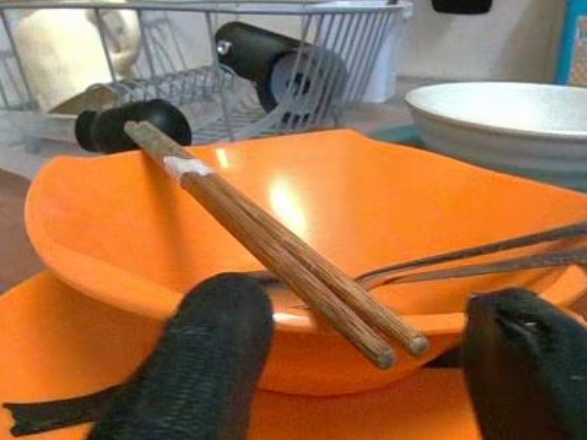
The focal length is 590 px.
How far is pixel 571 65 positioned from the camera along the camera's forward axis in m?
0.566

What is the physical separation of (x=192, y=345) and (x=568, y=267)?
12.4 cm

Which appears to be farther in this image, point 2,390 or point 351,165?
point 351,165

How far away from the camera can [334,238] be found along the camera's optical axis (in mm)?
273

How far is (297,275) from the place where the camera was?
0.132 metres

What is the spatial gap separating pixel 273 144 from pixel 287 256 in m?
0.163

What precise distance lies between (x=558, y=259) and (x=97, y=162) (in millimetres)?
174

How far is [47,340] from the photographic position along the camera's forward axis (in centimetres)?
20.9

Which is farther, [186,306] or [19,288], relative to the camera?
[19,288]

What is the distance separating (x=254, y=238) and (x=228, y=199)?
0.028 metres

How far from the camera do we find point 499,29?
2.339 ft

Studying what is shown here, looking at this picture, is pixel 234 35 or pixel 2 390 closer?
pixel 2 390

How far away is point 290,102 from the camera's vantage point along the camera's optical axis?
514 mm

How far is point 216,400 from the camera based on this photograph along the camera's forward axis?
0.212ft

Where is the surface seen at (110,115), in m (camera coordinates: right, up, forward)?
(-0.118, 0.067, 0.390)

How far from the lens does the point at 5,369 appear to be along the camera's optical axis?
0.190m

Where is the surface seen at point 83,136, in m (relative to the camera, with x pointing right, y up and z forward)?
(-0.140, 0.055, 0.402)
